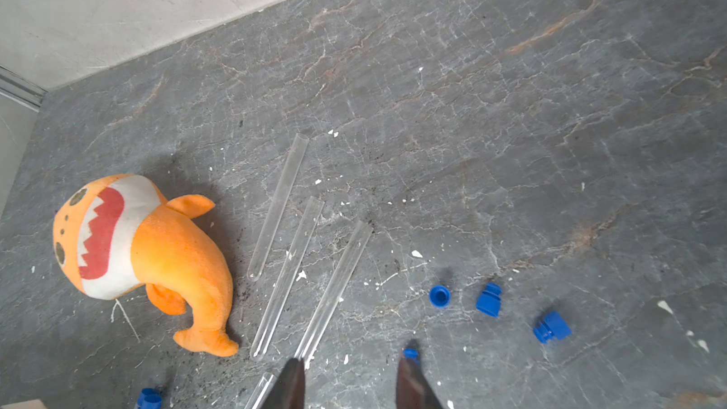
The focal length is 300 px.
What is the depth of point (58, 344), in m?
0.384
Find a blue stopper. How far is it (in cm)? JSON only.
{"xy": [488, 303], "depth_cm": 21.8}
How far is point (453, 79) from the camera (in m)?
0.293
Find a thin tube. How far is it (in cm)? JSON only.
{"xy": [301, 141], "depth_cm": 33.5}
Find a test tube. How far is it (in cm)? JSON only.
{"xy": [361, 232], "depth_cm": 27.4}
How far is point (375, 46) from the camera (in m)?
0.338
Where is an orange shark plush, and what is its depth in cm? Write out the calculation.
Pixel: (129, 239)
Edge pixels: (66, 202), (232, 293)
Apparent size = √((232 - 66)² + (293 - 202)²) = 189 px
Real size ≈ 18.6 cm
Depth = focal length × real size / apparent size = 300 × 18.6 / 189 = 29.5 cm
